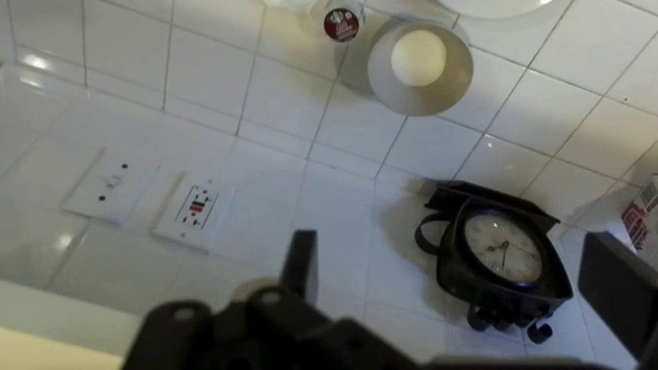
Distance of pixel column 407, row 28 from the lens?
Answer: 58.0 centimetres
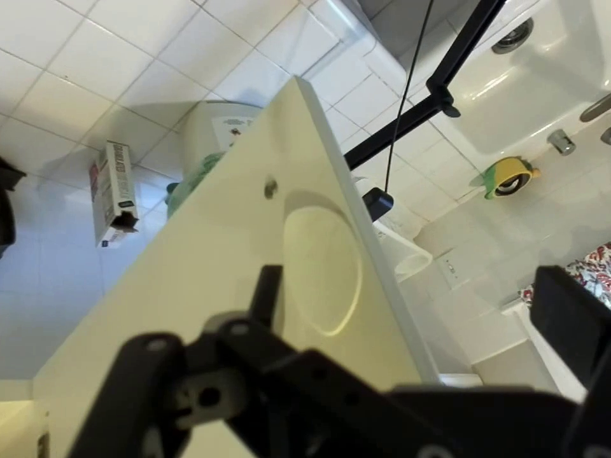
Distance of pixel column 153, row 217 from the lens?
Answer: 103.6 centimetres
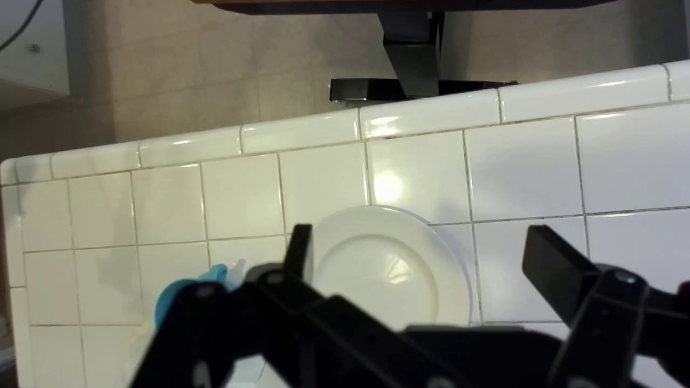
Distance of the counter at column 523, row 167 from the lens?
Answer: 42.5 centimetres
